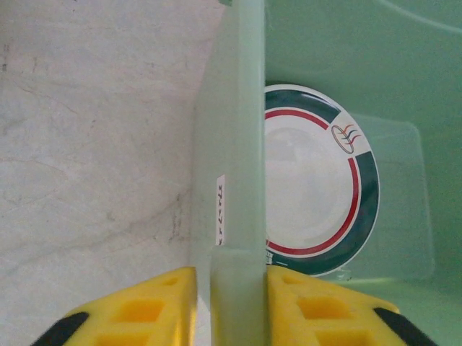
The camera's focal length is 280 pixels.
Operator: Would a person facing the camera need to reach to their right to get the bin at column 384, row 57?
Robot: No
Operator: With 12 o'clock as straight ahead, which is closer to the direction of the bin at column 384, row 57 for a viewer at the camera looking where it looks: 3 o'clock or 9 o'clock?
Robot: 3 o'clock
